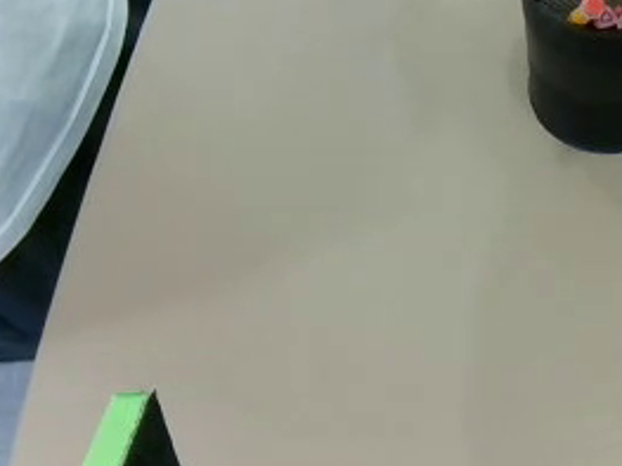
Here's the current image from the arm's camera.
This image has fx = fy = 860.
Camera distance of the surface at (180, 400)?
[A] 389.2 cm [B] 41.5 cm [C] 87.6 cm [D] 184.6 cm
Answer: [B] 41.5 cm
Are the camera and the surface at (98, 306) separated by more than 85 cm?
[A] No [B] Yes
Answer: [A] No
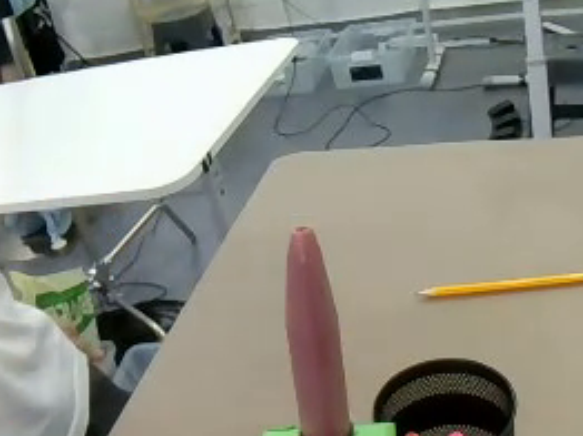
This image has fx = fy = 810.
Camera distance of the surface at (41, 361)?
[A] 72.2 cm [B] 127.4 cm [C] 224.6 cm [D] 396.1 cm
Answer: [A] 72.2 cm
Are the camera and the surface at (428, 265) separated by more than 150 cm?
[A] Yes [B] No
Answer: [B] No
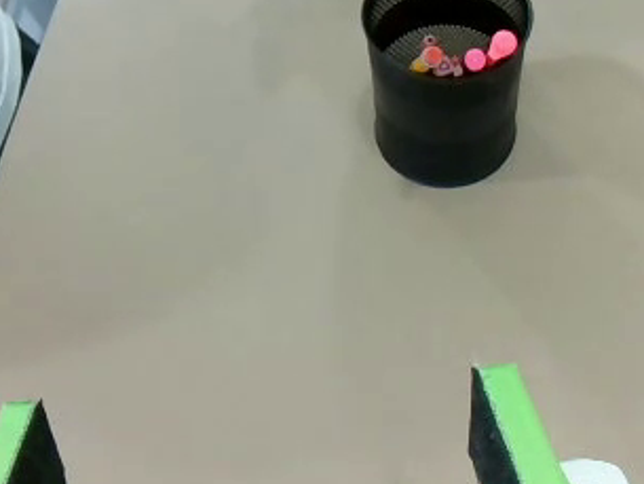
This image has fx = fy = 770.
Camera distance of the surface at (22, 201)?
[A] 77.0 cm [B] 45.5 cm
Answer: [B] 45.5 cm
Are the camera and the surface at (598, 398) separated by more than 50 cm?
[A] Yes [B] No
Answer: [B] No
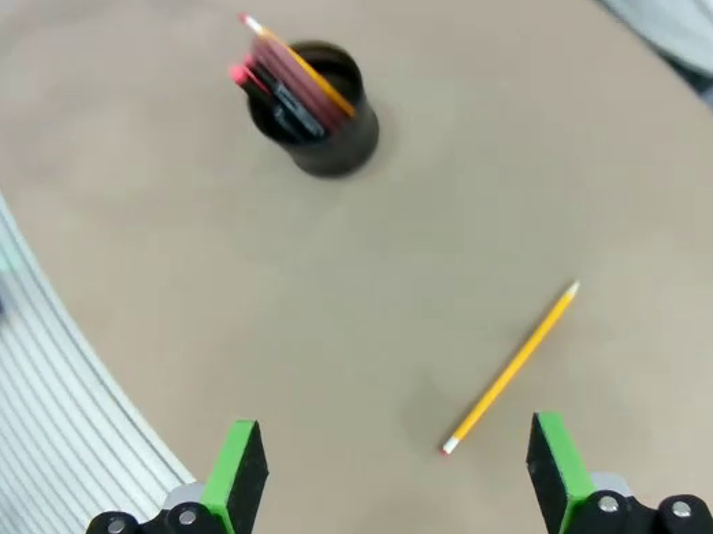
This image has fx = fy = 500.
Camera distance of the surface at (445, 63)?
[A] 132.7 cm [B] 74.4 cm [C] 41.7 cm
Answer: [C] 41.7 cm
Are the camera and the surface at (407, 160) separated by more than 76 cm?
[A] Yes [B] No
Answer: [B] No
